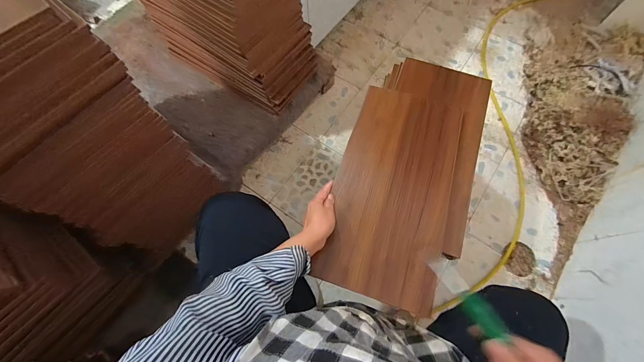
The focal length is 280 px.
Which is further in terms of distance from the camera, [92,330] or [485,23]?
[485,23]

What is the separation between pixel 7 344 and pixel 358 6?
1582mm

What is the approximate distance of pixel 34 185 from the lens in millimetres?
408

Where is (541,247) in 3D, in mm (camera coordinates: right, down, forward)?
(741, 224, 931)

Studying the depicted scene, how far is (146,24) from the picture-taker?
1.131 metres

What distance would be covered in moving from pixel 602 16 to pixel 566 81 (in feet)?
1.519

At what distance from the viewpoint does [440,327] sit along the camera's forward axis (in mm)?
524

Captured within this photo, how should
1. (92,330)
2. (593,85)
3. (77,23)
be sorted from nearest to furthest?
1. (77,23)
2. (92,330)
3. (593,85)

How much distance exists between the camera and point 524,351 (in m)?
0.344

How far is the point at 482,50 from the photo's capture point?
1.252 meters

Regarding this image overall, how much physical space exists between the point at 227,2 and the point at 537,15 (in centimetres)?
152.5

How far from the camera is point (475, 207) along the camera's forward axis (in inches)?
38.24

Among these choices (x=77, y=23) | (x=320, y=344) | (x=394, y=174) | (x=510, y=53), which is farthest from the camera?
(x=510, y=53)

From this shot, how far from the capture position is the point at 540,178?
100.7 cm

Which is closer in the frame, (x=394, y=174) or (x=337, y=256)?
(x=337, y=256)

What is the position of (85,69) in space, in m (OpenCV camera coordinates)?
(-0.319, -0.151, 0.374)

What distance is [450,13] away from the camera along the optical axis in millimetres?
1343

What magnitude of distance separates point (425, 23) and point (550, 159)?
0.806 meters

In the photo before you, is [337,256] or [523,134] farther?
[523,134]

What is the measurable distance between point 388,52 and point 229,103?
0.740 m

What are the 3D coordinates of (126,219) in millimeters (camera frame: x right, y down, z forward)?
(-418, 81, 590)

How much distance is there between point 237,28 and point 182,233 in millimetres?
543

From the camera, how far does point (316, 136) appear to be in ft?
3.556
